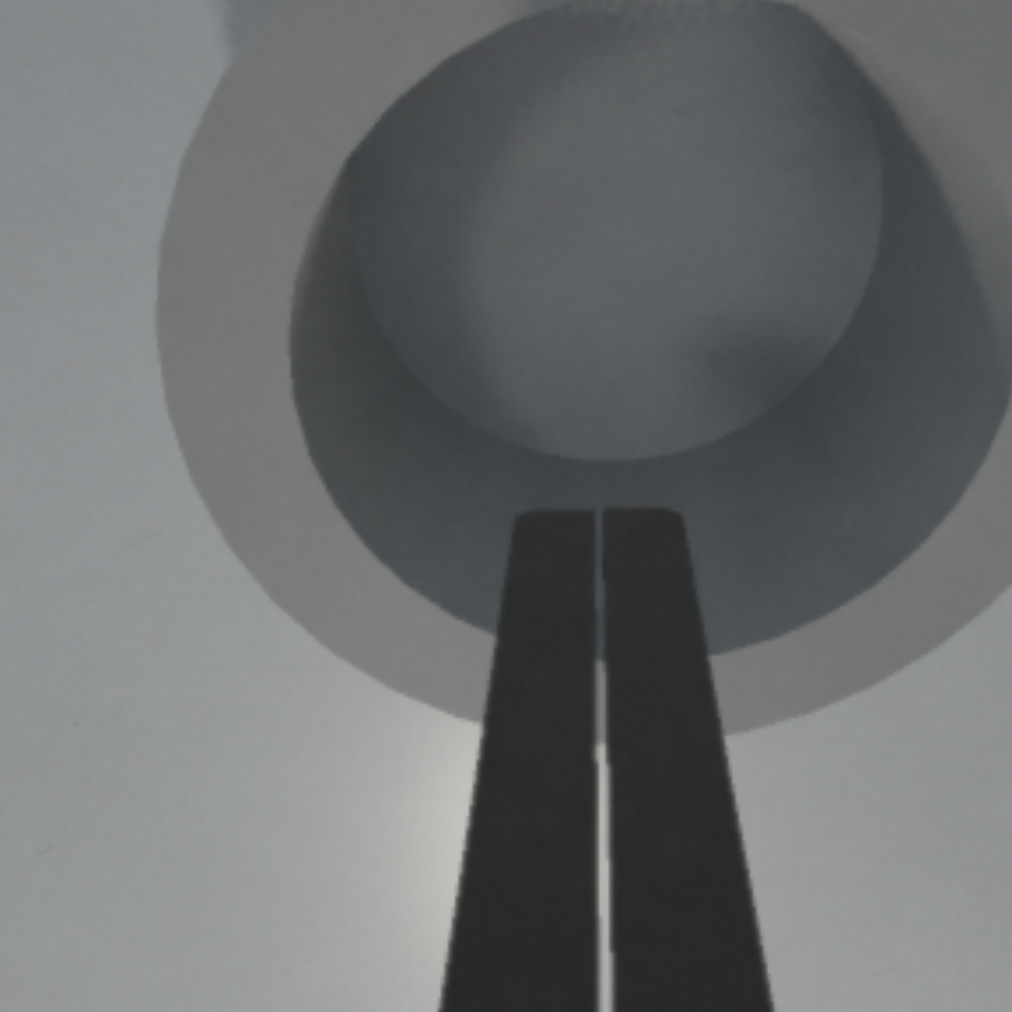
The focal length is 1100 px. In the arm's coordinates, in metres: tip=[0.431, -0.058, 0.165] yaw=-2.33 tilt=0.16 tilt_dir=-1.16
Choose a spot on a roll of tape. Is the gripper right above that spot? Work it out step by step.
Roll of tape: at (779, 502)
Going straight down, the gripper lands at: (564, 258)
Offset right in the image ≈ 0.028 m
Offset up in the image ≈ -0.028 m
Image right, in the arm's axes = (cos(yaw), sin(yaw)) = (cos(-2.33), sin(-2.33)) = (-0.688, -0.725)
Image up, in the arm's axes = (-sin(yaw), cos(yaw)) = (0.725, -0.688)
Move = offset right × image right + offset up × image up = 0.028 × (-0.688, -0.725) + (-0.028) × (0.725, -0.688) = (-0.040, -0.001) m
Goal = tip + move = (0.431, -0.058) + (-0.040, -0.001) = (0.391, -0.059) m
Length of the move = √((-0.040)² + (-0.001)²) = 0.040 m
Lined up (within 0.02 m)? 0.040 ≥ 0.02, so no
